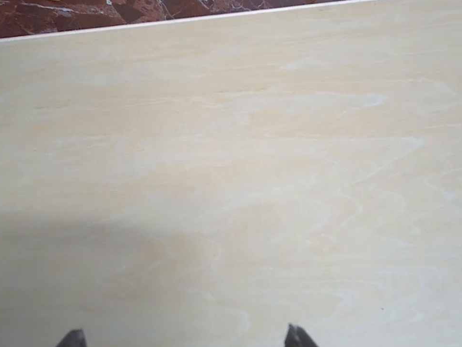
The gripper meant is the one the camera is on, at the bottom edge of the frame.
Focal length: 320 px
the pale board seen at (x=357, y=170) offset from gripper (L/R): 10.0 centimetres to the right
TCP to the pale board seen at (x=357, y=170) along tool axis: 10.2 centimetres
